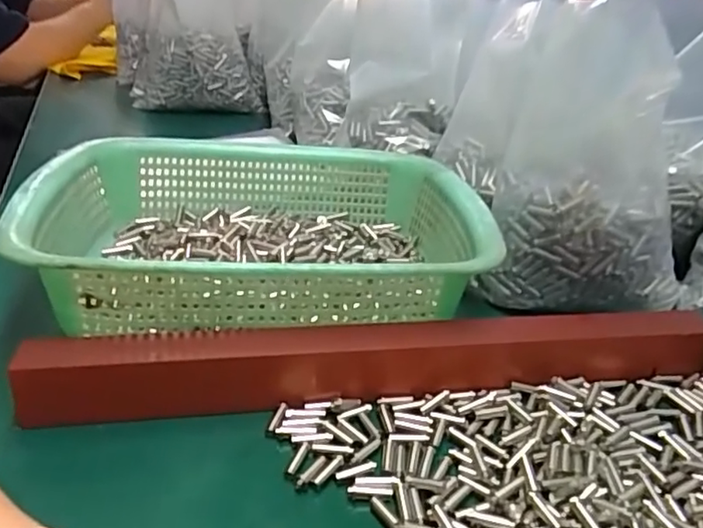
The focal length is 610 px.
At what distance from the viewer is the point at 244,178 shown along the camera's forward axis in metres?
0.520

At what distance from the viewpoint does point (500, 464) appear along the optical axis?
307mm

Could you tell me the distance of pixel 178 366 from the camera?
0.319 metres

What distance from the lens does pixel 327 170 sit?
20.54 inches

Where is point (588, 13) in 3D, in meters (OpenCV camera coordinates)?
(0.156, -0.164, 0.386)

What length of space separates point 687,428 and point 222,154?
398 mm

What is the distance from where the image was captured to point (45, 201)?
0.393m

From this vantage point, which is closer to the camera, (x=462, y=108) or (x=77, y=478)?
(x=77, y=478)

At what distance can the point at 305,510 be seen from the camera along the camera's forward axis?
0.969ft

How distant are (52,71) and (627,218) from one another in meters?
0.965

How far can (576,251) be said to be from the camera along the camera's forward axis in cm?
40.1

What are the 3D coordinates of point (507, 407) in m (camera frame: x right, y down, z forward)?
(0.087, 0.080, 0.339)

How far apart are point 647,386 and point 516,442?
0.353 feet

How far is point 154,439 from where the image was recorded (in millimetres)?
325

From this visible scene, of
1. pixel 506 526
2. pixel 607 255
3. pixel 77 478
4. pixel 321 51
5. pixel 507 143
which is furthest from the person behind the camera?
pixel 321 51

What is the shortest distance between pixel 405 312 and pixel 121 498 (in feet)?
0.594

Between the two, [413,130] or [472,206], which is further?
[413,130]

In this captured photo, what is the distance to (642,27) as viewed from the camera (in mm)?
377

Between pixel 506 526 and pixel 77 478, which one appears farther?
pixel 77 478

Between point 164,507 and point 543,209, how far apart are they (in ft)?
0.934

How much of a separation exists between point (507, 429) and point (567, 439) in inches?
1.25

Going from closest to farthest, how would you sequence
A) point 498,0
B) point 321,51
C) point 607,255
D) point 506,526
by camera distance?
point 506,526, point 607,255, point 498,0, point 321,51

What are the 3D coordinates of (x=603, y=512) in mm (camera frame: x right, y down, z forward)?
(111, 109, 267)
